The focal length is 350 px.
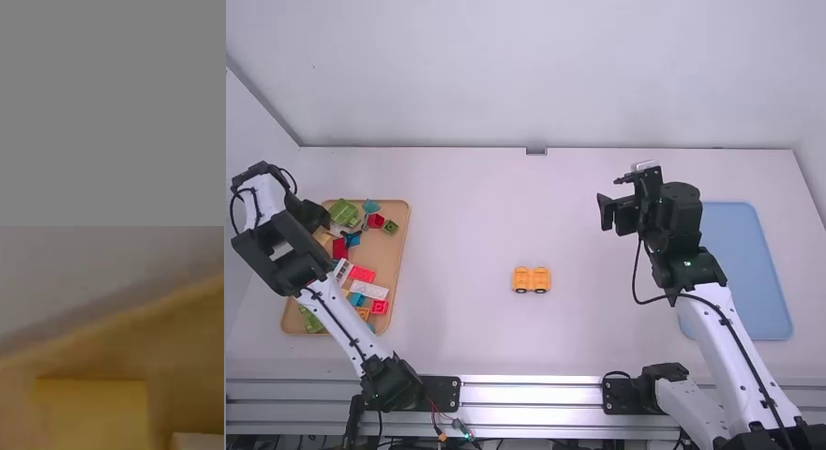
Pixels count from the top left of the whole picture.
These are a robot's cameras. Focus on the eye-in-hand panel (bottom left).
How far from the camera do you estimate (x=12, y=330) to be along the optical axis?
0.102 meters

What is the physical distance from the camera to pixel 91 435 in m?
0.098

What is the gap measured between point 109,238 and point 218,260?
2.9 cm

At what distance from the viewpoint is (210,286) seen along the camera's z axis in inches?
3.50

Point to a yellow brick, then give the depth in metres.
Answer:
(90, 425), 0.099 metres

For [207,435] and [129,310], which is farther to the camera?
[207,435]

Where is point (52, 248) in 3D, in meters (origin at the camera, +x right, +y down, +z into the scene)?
(-0.016, -0.024, 0.095)

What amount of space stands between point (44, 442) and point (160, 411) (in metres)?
0.038

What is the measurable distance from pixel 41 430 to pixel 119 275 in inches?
1.94

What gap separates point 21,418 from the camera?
4.38 inches

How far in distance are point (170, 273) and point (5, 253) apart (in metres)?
0.045

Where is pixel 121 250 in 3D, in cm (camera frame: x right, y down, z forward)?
(0.2, -2.3, 9.6)

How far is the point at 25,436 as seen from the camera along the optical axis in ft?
0.372

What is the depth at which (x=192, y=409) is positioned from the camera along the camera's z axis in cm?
11.2

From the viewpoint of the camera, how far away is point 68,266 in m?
0.097

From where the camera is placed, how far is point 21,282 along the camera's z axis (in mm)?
98
